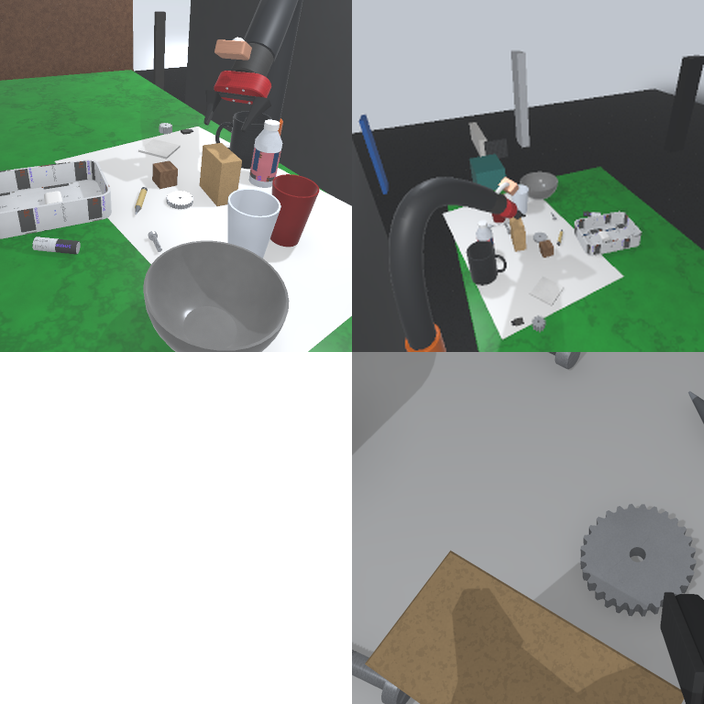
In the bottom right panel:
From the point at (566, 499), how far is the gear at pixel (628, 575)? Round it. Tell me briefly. I'd say 2 inches.
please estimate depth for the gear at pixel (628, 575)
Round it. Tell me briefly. It's 11 inches away.
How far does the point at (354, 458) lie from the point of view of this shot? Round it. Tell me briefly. Roughly 13 inches.
